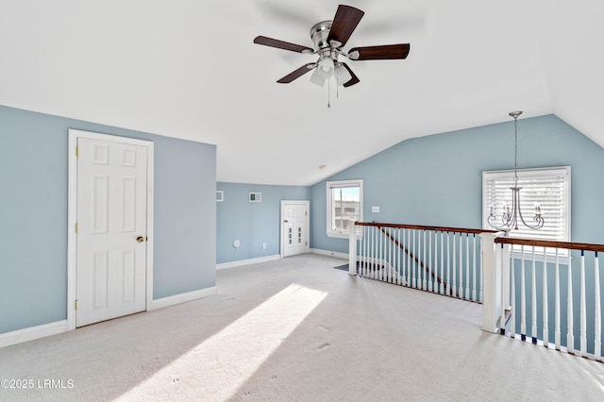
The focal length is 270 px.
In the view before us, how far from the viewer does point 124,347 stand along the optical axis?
103 inches

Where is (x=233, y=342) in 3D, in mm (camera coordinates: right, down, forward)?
(-692, 1426, 2740)

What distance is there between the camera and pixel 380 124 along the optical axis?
15.4 feet

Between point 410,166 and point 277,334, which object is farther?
point 410,166

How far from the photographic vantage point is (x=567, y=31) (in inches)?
79.7

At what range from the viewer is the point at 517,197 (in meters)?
4.40

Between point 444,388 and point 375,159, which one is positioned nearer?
point 444,388

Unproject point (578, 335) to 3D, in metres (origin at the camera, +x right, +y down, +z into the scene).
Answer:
(3.87, 1.88, 3.79)

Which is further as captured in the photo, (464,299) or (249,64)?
(464,299)

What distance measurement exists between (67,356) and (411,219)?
5.59 m

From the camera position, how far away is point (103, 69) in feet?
8.02

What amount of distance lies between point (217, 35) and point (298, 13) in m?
0.71

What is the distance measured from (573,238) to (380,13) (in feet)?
14.0

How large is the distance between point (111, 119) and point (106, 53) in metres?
1.07

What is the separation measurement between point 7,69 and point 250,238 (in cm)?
459

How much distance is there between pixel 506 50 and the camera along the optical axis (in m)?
2.62

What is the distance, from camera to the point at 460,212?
5.04m

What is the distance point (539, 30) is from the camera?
227 centimetres

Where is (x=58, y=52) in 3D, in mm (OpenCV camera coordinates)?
(-1981, -1207, 2201)

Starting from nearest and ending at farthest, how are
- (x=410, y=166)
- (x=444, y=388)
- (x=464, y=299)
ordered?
(x=444, y=388), (x=464, y=299), (x=410, y=166)

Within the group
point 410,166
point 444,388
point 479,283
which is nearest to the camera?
point 444,388

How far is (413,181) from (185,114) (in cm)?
450

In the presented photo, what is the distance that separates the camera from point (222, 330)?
2.98 m
